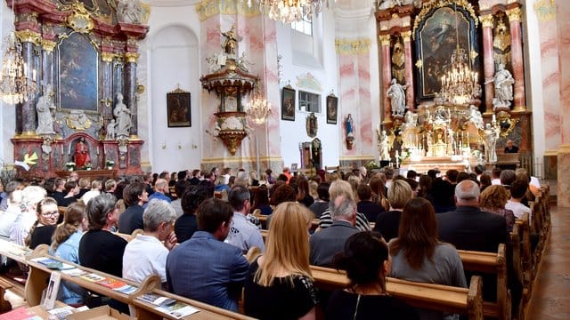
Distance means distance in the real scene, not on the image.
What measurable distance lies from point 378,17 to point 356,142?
588 centimetres

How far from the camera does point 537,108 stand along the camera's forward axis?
15922 mm

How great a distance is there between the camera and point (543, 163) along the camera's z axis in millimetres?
15242

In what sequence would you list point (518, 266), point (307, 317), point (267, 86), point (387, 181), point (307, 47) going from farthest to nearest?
point (307, 47)
point (267, 86)
point (387, 181)
point (518, 266)
point (307, 317)

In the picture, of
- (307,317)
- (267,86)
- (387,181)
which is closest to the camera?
(307,317)

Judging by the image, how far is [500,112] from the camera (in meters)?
16.5

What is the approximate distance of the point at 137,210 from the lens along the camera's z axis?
4766 mm

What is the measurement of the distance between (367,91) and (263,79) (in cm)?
687

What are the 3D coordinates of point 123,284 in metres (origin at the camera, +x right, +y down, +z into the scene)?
(-1.01, 0.78, 2.68)

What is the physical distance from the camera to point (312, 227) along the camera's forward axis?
15.1 ft

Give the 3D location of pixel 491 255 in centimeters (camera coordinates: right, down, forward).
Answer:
(147, 68, 305)

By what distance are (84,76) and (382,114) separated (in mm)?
12606

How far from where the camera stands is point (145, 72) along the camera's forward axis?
16031 mm

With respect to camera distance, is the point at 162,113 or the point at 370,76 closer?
the point at 162,113

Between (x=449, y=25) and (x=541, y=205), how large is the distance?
1354cm

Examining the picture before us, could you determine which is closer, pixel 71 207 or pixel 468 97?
pixel 71 207

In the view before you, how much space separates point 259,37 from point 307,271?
14.1 meters

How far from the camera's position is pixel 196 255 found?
2535 millimetres

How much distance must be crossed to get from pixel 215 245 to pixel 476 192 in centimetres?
216

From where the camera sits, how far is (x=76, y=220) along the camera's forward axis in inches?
145

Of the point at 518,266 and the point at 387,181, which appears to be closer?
the point at 518,266

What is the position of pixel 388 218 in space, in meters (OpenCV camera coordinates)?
(0.91, 0.51, 3.77)

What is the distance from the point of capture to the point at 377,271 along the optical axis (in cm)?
185
